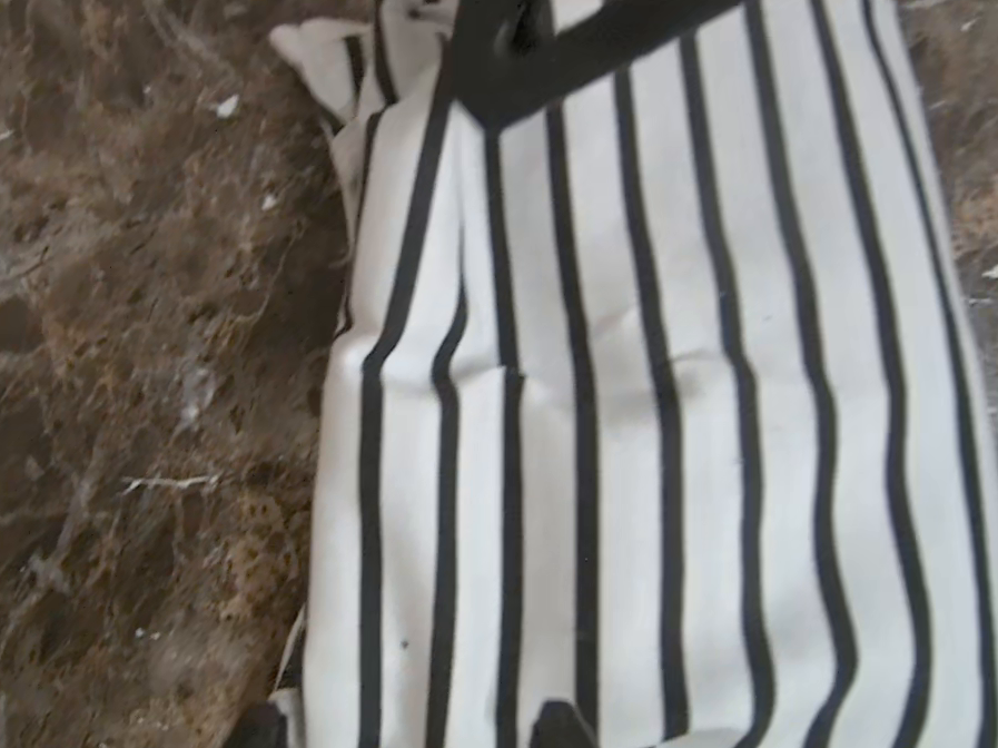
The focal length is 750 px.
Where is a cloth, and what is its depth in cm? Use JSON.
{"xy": [658, 491], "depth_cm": 18.3}
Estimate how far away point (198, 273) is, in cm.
21.4
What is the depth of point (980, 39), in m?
0.236
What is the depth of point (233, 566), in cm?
19.9
